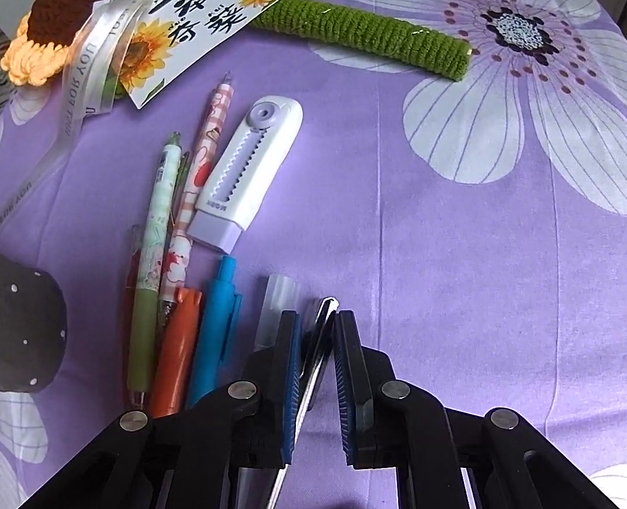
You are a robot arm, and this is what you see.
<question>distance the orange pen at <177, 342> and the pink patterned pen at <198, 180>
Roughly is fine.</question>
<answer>3 in</answer>
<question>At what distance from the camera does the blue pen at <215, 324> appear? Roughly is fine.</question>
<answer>5 in</answer>
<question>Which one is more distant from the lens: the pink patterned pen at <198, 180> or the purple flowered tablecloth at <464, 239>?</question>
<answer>the pink patterned pen</answer>
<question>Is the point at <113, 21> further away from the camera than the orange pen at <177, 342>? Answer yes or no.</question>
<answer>yes</answer>
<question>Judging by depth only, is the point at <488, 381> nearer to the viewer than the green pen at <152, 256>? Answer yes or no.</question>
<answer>yes</answer>
